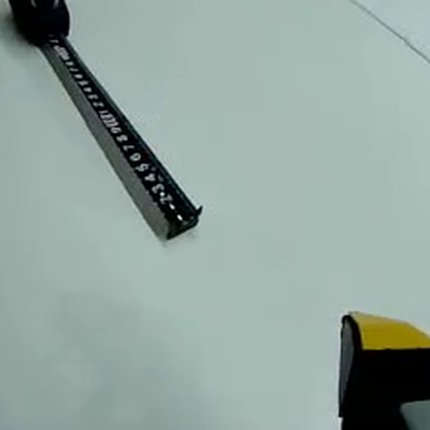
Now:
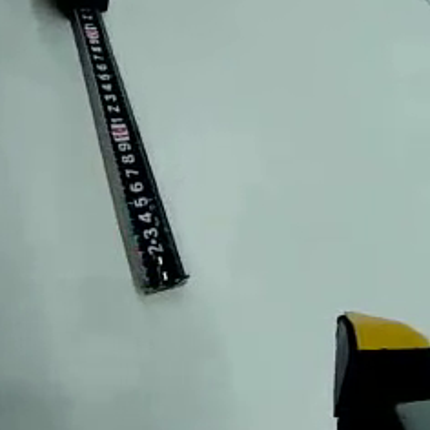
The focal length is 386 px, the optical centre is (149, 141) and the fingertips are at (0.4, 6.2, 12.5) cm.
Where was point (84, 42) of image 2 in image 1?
[58, 60]
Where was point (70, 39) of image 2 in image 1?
[43, 61]
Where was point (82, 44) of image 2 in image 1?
[57, 63]
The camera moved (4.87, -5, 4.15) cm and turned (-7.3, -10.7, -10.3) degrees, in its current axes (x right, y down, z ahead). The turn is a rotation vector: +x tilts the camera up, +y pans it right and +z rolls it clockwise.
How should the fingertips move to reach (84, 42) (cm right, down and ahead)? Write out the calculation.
Match in image 1: (58, 60)
Lens distortion: small
Corrected for the turn = (58, 60) rotated by (7.3, 10.7, 10.3) degrees = (150, 1)
Shift in x = 150 − 84 = 66 px
Pixels from centre = 150 − 149 = 1 px
Depth = (focal length × move right − pixels from centre × move ahead) ÷ shift = (386 × 4.87 − 1 × 4.15) ÷ 66 = (1879.82 − 4.15) ÷ 66 = 1875.67 ÷ 66 = 28.4 cm
Right of the camera ≈ -5.0 cm
Down from the camera ≈ -7.5 cm
Offset = (right, down, depth) − fingertips = (-5.0, -7.5, 28.4) − (0.4, 6.2, 12.5) = (-5.4, -13.7, 15.9) cm
Between the fingers? no
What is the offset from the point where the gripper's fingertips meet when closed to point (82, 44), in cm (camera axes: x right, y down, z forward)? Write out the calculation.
Match in image 1: (57, 63)
Lens distortion: small
Corrected for the turn = (57, 63) rotated by (7.3, 10.7, 10.3) degrees = (148, 4)
Shift in x = 148 − 82 = 66 px
Pixels from centre = 148 − 149 = -1 px
Depth = (focal length × move right − pixels from centre × move ahead) ÷ shift = (386 × 4.87 − (-1) × 4.15) ÷ 66 = (1879.82 − (-4.15)) ÷ 66 = 1883.97 ÷ 66 = 28.5 cm
Right of the camera ≈ -5.1 cm
Down from the camera ≈ -7.4 cm
Offset = (right, down, depth) − fingertips = (-5.1, -7.4, 28.5) − (0.4, 6.2, 12.5) = (-5.5, -13.6, 16.0) cm
Between the fingers? no
